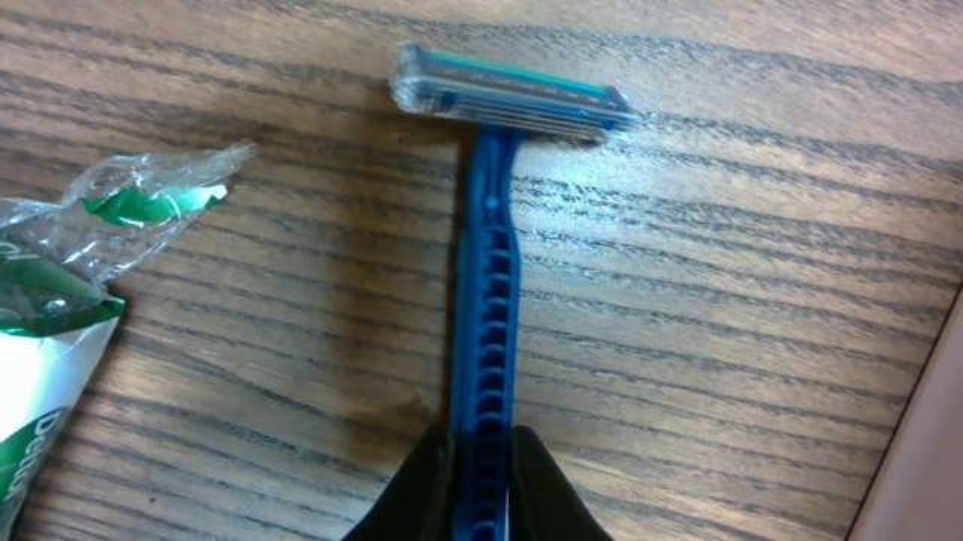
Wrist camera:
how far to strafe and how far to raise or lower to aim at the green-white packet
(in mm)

left by 74; up by 38

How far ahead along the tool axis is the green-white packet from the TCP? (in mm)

11

